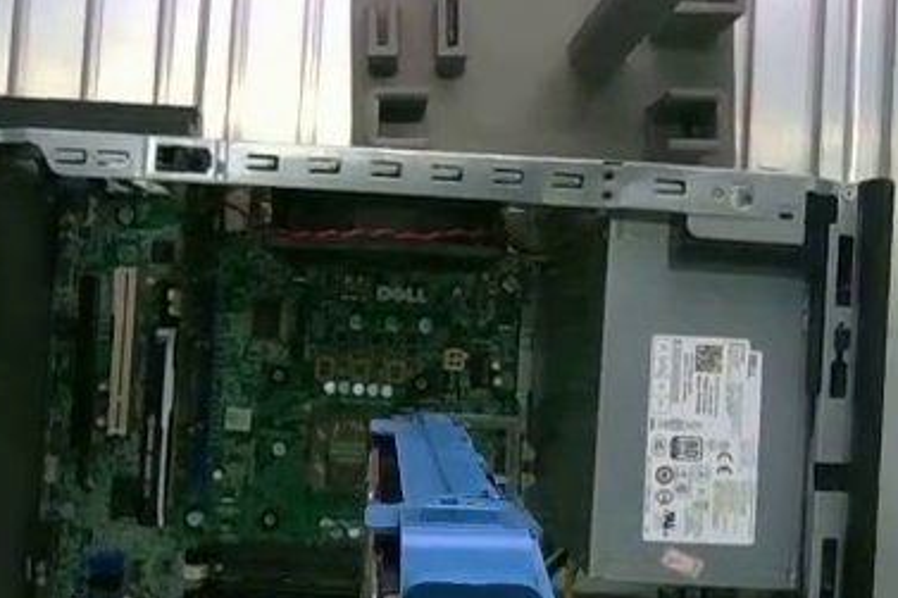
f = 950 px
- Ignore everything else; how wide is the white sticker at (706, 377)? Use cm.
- 4.2cm
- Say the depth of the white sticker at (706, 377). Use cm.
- 35.6cm
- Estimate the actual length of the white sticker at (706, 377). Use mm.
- 76mm
